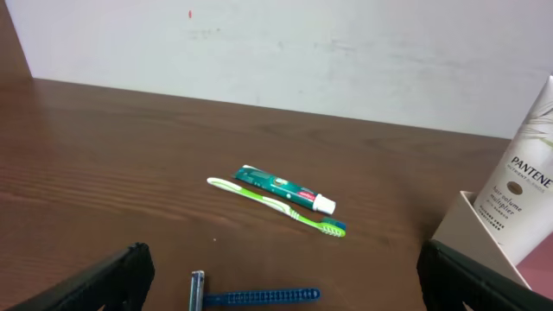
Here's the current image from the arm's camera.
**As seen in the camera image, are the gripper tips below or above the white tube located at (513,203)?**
below

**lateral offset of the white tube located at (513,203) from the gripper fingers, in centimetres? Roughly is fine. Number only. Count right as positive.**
20

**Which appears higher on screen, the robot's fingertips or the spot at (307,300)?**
the robot's fingertips

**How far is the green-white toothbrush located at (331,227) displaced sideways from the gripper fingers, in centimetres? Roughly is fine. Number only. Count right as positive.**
6

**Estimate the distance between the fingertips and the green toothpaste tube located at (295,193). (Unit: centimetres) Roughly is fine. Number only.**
26

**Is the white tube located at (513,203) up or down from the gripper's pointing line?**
down

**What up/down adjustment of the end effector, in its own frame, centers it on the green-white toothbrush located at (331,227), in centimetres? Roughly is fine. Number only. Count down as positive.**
14

